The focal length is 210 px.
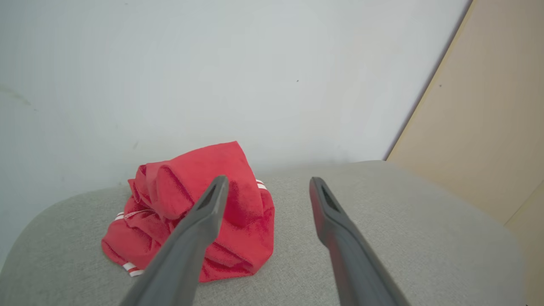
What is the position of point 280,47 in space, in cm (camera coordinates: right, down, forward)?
(2.2, -27.4, 46.5)

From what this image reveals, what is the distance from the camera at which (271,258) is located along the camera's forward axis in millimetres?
229

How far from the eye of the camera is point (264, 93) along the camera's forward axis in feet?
1.654

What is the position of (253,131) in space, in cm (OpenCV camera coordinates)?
(-4.4, -9.8, 54.6)

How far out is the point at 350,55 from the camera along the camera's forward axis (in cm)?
58.8

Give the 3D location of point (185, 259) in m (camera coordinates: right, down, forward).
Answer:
(-0.026, 0.028, 0.063)

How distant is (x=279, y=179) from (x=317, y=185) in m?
0.307

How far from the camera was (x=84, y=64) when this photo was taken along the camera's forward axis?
307mm

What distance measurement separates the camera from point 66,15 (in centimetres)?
26.7

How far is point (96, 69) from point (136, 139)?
0.133 m

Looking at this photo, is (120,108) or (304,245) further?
(120,108)

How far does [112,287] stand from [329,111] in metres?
0.654

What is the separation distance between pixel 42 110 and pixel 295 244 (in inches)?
17.12

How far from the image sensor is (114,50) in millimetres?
317

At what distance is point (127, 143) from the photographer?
39.9cm

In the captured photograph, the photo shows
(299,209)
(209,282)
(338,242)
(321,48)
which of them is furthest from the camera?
(321,48)

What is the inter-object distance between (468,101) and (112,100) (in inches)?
40.95

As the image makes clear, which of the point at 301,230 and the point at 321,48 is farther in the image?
the point at 321,48

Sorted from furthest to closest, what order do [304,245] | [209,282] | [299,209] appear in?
[299,209]
[304,245]
[209,282]

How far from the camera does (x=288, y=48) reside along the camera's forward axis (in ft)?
1.562

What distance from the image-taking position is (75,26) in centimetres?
27.8

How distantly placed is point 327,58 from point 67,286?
646 millimetres

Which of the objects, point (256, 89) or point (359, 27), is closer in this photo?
point (256, 89)
